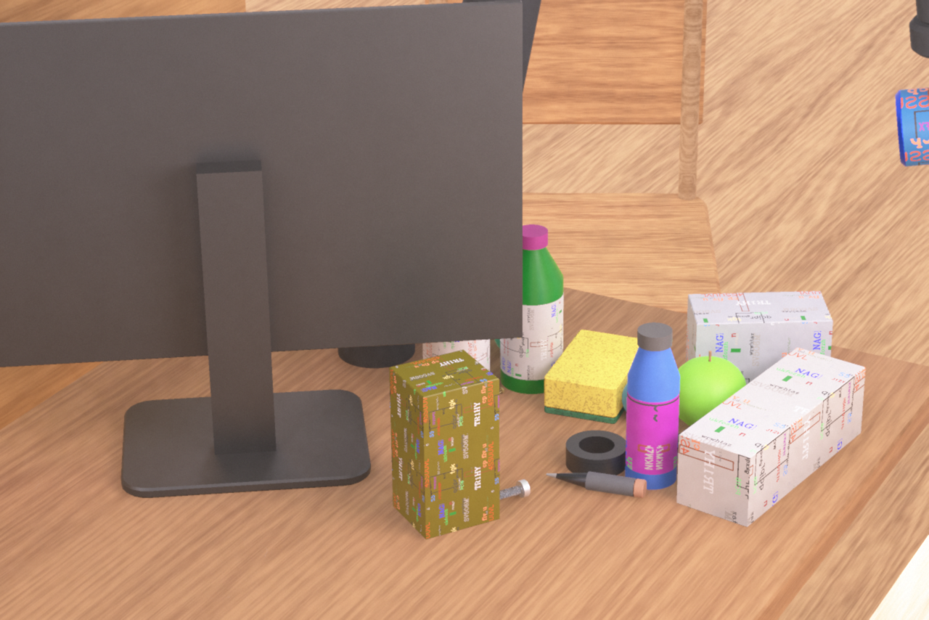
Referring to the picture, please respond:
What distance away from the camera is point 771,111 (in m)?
5.184

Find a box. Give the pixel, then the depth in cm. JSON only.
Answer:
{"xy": [445, 443], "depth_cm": 190.1}

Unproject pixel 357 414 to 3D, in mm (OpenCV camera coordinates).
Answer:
(-99, 97, 2113)

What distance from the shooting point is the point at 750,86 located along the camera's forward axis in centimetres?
533.7

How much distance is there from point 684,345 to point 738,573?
421 millimetres

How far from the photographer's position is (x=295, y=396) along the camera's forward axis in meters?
2.148

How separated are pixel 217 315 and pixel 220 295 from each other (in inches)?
0.77

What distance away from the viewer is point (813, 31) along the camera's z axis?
5688mm

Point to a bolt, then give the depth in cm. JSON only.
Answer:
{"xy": [517, 490], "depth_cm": 198.6}

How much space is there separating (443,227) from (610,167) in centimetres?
291.1

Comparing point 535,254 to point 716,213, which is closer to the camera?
point 535,254

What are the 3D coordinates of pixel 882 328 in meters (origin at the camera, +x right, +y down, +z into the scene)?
(0.759, 0.034, 4.168)

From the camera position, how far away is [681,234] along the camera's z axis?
341.5cm

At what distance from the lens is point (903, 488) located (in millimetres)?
3644

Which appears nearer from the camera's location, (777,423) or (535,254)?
(777,423)

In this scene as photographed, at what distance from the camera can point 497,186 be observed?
1995 mm

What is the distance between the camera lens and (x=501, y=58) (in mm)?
1945

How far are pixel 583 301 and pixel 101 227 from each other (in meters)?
0.582

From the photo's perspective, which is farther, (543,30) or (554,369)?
(543,30)
